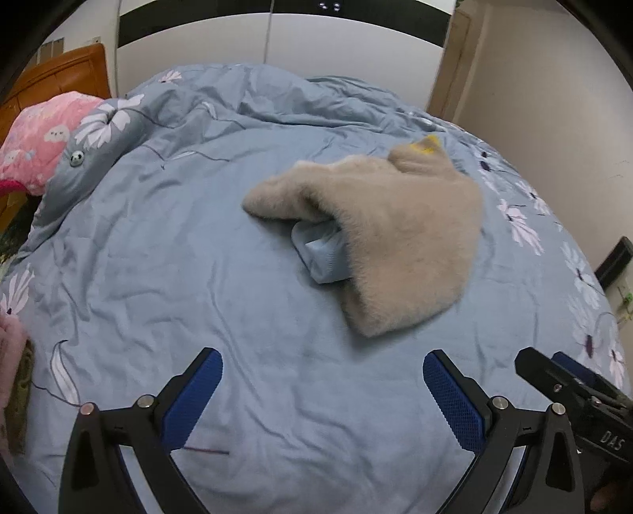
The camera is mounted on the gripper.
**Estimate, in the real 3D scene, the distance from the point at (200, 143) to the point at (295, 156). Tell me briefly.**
About 19.6 centimeters, straight-line.

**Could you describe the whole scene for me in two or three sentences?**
A bed is covered with a light blue bedspread that has white flowers printed on it, and a fuzzy beige piece of fabric with a light blue part lies crumpled on top. Two black gripper jaws with blue textured pads reach in from the bottom, and another black device is at the lower right. A pink patterned pillow, a wooden headboard, a white cabinet with a dark stripe and a plain pale wall are around the bed.

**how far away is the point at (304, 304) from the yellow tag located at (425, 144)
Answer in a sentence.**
I'd say 40.6 centimeters.

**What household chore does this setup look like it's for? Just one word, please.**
Folding

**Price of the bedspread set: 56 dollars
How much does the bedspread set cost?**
The bedspread set costs 56 dollars.

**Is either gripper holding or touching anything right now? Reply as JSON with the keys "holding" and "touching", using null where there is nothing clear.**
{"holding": null, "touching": null}

